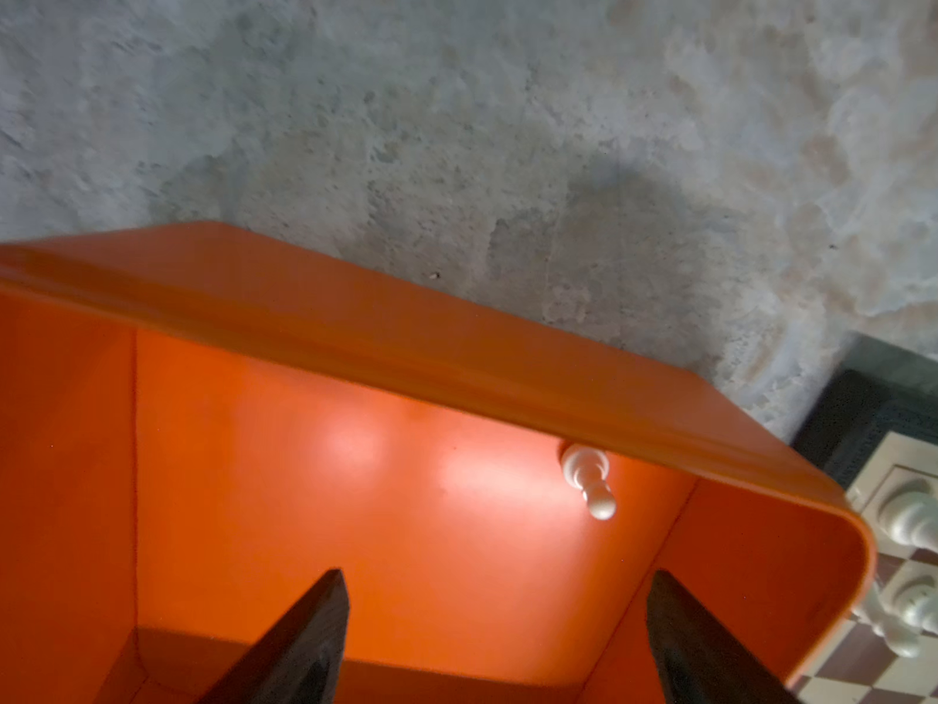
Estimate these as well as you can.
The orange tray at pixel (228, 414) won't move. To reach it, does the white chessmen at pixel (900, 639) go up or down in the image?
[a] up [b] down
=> a
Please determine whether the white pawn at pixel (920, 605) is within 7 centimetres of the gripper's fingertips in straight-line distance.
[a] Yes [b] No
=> b
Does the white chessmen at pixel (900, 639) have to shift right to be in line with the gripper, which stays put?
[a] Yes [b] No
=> b
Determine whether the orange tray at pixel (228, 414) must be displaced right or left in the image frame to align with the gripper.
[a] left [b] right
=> b
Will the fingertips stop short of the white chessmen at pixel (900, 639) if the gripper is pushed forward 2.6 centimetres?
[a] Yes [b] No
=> b
